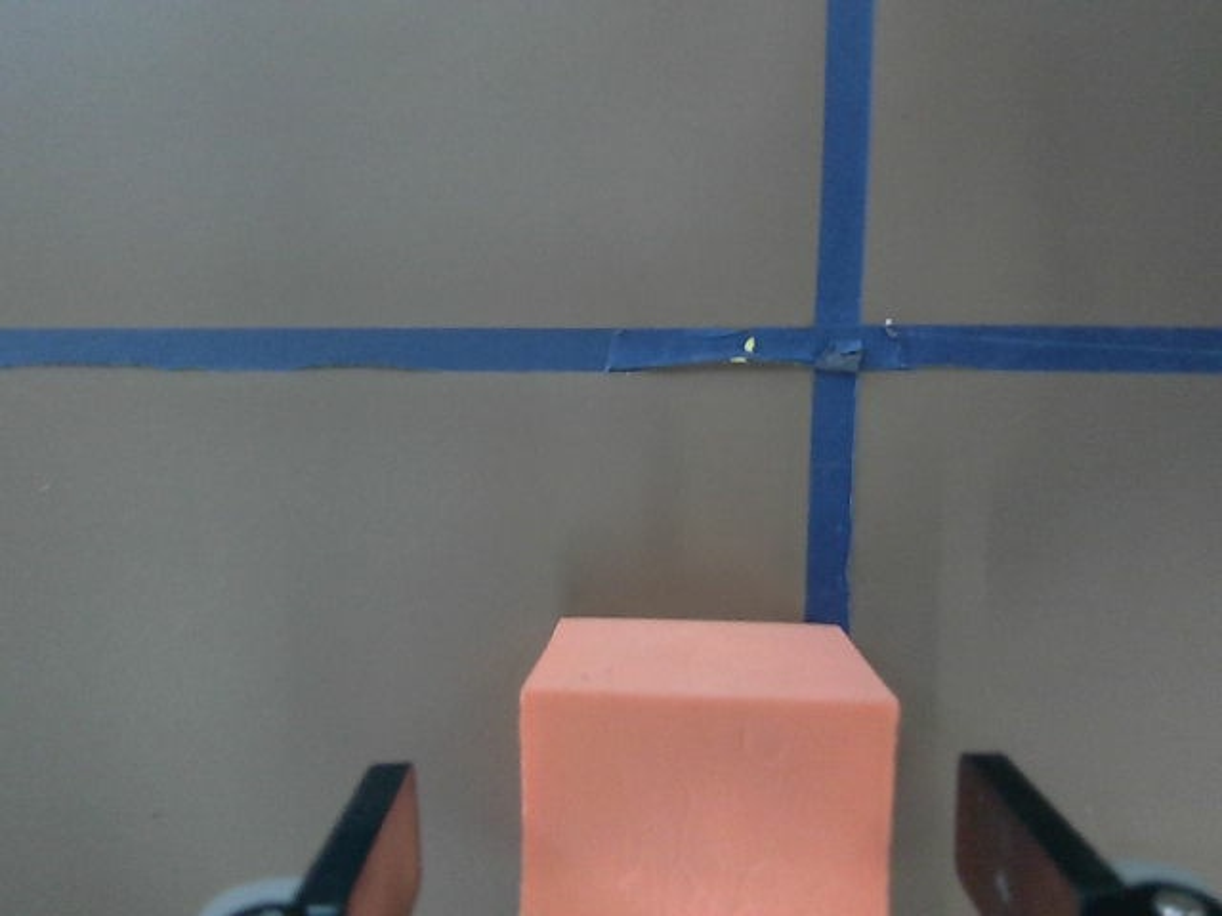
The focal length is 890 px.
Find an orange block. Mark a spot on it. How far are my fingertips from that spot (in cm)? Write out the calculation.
Where the fingertips would meet: pixel (680, 780), depth ≈ 16.0 cm
Orange block: pixel (711, 762), depth ≈ 13.9 cm
Forward = object depth − fingertip depth = 13.9 − 16.0 = -2.1 cm
Right of the fingertips ≈ 0.3 cm
Down from the fingertips ≈ -1.0 cm
Straight-line distance = √(forward² + right² + down²) = √((-2.1)² + 0.3² + (-1.0)²) = 2.3 cm
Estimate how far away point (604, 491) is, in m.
0.20
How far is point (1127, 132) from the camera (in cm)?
19.0
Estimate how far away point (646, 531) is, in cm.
20.0
